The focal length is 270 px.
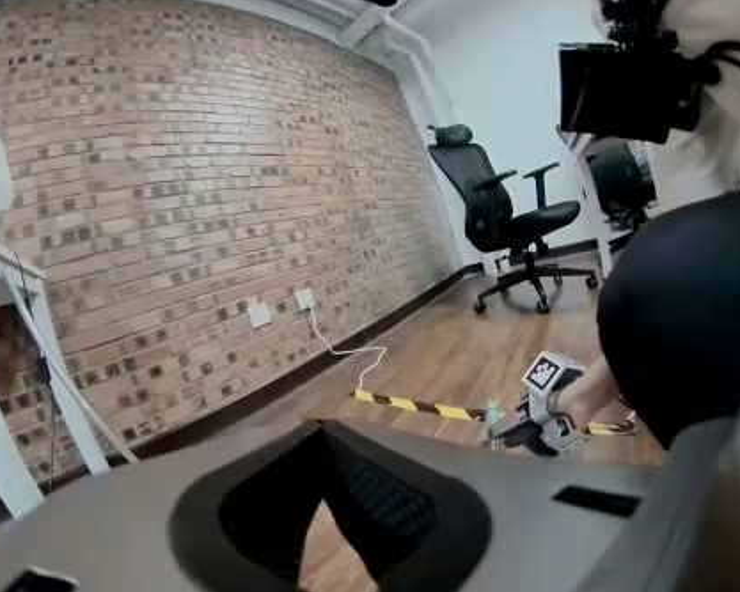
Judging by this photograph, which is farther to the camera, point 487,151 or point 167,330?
point 487,151

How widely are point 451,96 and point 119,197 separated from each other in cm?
256.3

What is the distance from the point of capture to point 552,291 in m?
1.451

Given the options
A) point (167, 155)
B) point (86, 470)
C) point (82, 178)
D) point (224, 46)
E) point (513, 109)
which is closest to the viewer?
point (86, 470)

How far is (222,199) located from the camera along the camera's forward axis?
96.6 cm

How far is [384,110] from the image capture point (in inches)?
80.86

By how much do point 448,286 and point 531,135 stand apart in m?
1.447

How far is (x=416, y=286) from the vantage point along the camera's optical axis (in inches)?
77.66

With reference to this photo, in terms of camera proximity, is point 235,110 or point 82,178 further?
point 235,110

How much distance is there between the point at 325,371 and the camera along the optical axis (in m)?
1.255

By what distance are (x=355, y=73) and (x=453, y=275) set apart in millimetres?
1942

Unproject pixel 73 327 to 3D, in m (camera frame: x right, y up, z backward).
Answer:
(-0.914, -0.112, -0.520)

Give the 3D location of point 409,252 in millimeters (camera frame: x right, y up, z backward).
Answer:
(287, 313, -1962)

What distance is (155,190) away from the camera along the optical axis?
2.473 feet

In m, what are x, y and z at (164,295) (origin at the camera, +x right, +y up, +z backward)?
(-0.720, -0.001, -0.766)

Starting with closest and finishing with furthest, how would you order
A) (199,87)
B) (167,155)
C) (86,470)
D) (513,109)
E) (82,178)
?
1. (86,470)
2. (82,178)
3. (167,155)
4. (199,87)
5. (513,109)

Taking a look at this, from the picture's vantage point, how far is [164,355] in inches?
29.30

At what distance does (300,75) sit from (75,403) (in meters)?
2.056

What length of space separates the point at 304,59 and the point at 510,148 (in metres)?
1.754

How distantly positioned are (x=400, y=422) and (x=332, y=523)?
35.6 centimetres

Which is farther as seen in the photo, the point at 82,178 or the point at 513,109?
the point at 513,109

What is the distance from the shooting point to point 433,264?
2.224m

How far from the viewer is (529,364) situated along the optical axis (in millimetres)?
857
